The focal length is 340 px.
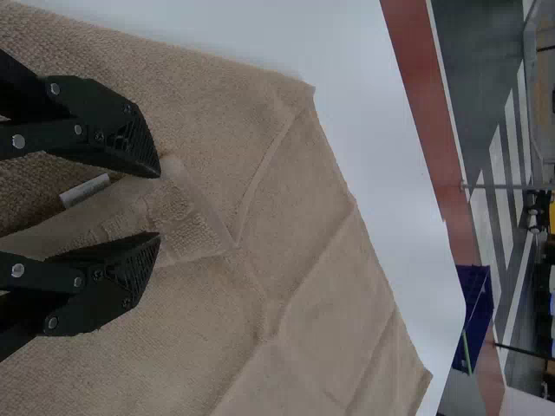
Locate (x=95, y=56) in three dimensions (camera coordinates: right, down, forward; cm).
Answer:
(-10.1, -8.2, 18.7)

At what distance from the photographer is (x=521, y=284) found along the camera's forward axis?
5888mm

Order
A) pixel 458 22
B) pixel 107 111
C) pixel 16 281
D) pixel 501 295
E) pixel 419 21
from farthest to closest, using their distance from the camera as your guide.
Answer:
pixel 501 295
pixel 458 22
pixel 419 21
pixel 107 111
pixel 16 281

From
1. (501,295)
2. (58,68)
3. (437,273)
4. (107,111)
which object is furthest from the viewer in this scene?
(501,295)

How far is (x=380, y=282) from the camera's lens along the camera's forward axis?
43.6 cm

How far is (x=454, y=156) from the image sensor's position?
3.125 m

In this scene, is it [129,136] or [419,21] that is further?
[419,21]

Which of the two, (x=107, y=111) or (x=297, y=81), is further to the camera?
(x=297, y=81)

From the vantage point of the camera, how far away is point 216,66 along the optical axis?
0.796ft

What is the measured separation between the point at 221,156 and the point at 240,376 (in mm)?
177

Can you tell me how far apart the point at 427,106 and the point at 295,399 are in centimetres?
271.3

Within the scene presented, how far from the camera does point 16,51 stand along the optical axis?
163mm

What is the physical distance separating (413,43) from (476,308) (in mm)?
1817

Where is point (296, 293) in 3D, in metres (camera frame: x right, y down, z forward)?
(0.018, 0.083, 0.318)

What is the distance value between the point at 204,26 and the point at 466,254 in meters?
3.944

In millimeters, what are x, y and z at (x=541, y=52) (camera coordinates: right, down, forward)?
(4622, -2665, 5893)

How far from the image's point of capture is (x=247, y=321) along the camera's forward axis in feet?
0.913

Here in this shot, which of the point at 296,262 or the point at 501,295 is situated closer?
the point at 296,262

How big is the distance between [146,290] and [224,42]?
7.27 inches

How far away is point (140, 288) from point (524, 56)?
687.1 cm

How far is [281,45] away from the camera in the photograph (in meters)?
0.294

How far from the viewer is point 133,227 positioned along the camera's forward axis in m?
0.204

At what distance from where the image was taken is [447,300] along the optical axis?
64.0cm
